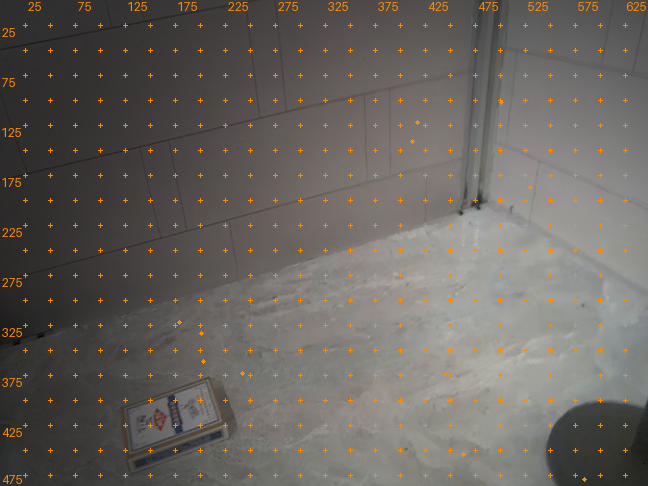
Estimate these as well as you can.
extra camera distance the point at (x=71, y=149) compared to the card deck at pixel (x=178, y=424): 133 millimeters
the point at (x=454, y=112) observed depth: 766 millimeters
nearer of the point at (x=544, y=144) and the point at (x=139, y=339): the point at (x=139, y=339)
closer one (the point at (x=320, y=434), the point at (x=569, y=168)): the point at (x=320, y=434)
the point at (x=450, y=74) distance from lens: 737 millimeters
